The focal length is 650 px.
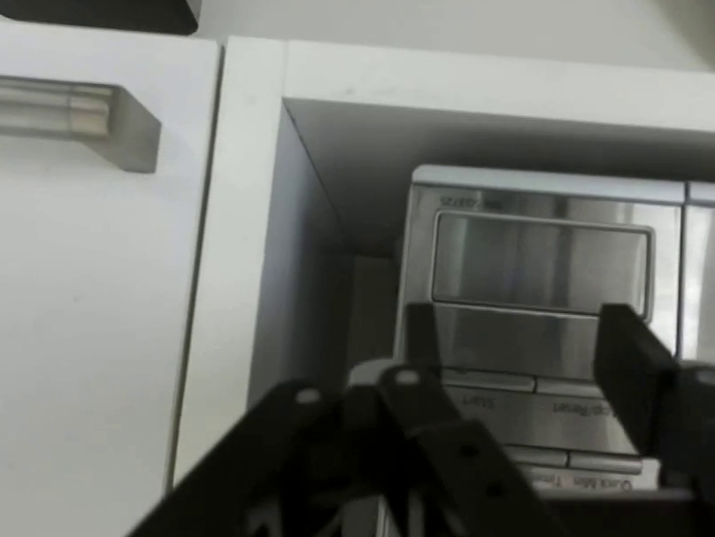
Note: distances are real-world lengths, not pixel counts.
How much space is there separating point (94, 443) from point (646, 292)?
17.3 cm

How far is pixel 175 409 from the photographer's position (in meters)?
0.195

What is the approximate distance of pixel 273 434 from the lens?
4.20 inches

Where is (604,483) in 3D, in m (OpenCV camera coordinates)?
(0.075, 0.065, 0.194)

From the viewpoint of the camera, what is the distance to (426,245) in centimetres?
20.6

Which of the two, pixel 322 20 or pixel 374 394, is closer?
pixel 374 394

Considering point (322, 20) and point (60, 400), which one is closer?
point (60, 400)

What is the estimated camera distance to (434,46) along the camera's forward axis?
22.32 inches

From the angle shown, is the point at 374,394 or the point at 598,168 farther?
the point at 598,168

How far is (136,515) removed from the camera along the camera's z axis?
192mm

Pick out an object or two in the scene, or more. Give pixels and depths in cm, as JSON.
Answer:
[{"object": "niche wall", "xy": [244, 214], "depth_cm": 19.9}, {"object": "cupboard door handle", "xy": [1, 108], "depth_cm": 17.2}]

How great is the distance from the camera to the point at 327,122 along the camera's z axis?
22.1 cm

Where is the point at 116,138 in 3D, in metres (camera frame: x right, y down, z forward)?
(-0.064, -0.035, 0.177)

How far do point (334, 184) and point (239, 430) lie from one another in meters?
0.214

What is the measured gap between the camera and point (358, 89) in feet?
0.659

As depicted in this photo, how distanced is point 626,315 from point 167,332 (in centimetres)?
12.9

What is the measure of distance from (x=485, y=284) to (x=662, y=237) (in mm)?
58

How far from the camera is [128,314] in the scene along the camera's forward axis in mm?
198
